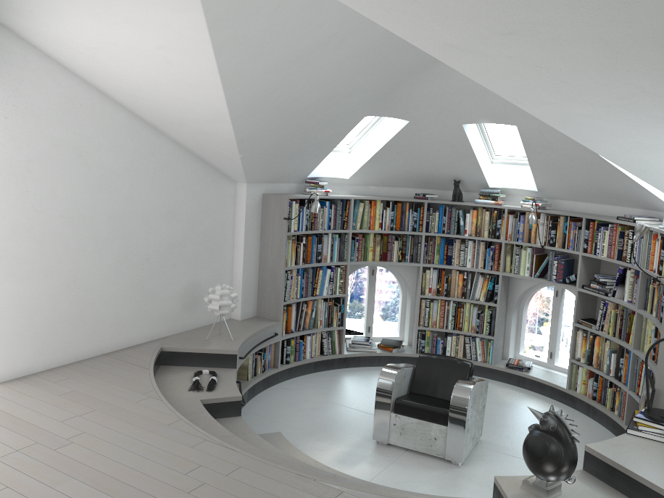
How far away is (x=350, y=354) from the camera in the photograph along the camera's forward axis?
7.73 m

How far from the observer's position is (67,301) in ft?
17.2

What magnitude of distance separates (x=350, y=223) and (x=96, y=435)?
4.04 metres

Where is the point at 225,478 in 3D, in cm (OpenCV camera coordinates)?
(-60, 128, 366)

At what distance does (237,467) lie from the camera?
379cm

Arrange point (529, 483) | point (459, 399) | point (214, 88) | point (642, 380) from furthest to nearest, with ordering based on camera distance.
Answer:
point (642, 380), point (459, 399), point (214, 88), point (529, 483)

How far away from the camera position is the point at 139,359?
5542mm

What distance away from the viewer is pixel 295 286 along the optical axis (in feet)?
23.5

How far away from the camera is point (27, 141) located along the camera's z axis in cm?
475

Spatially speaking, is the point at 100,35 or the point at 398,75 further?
the point at 398,75

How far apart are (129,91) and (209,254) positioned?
2.04m

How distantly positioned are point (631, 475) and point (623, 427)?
228cm

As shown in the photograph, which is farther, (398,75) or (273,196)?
(273,196)

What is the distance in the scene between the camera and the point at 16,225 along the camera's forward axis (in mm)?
4769

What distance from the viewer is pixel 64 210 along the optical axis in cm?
509

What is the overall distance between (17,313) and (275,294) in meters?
2.76

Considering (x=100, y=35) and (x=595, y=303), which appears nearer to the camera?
(x=100, y=35)

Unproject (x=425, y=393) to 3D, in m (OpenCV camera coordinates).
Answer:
(0.86, 1.32, 5.95)

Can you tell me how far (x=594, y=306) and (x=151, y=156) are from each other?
15.8ft

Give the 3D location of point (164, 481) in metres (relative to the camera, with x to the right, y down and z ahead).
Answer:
(-0.92, 1.27, 3.59)

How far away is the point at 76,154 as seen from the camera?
5113mm

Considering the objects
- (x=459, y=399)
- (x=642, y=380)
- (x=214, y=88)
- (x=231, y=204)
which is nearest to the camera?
(x=214, y=88)

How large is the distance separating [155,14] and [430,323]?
522cm
